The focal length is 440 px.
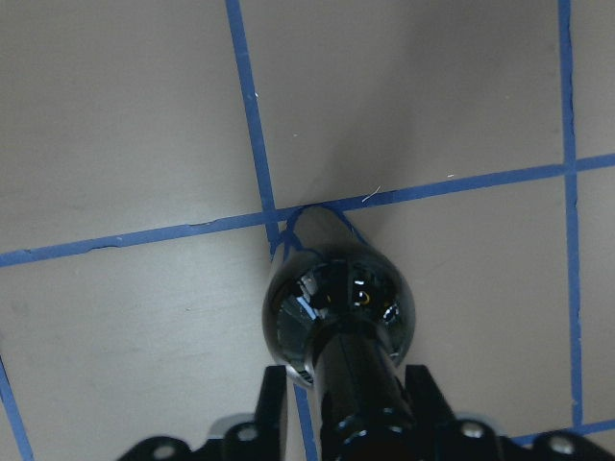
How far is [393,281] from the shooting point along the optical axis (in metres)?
0.201

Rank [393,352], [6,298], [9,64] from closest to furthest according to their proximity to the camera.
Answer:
1. [393,352]
2. [9,64]
3. [6,298]

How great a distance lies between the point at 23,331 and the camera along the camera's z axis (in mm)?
360

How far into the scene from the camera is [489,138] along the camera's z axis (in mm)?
345

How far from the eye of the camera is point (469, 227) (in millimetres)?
358

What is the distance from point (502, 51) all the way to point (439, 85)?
52mm

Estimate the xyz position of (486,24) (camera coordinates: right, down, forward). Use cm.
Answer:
(12.9, -15.2, 32.8)

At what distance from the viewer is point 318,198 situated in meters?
0.348

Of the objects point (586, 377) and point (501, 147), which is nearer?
point (501, 147)

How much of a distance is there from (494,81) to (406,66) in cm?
6.8

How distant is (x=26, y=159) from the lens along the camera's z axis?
334 mm

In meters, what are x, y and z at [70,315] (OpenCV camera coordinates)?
(-0.195, 0.069, 0.359)

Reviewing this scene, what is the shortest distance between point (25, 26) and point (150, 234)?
0.564ft

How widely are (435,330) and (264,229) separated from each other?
167 millimetres

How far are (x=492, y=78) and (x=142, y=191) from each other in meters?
0.280

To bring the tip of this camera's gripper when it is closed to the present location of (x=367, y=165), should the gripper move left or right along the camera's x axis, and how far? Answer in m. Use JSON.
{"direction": "right", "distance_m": 0.031}

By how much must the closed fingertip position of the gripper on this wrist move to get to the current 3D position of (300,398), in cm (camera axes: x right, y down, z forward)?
(-2.2, 8.6, 22.1)

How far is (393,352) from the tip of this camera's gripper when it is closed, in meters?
0.041

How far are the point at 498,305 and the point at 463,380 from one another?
0.073 m

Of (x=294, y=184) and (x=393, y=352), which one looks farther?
(x=294, y=184)

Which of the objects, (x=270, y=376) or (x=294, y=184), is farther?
(x=294, y=184)

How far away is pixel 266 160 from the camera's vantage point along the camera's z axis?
34.1 centimetres

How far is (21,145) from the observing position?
1.087 ft

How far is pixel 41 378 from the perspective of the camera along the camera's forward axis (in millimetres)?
369

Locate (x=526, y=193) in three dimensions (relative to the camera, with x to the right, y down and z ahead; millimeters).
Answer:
(171, -29, 354)

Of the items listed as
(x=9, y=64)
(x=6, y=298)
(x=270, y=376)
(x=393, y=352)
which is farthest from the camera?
(x=6, y=298)

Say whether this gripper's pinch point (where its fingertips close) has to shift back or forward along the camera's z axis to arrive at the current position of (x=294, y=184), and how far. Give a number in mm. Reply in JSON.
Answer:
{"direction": "forward", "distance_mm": 185}
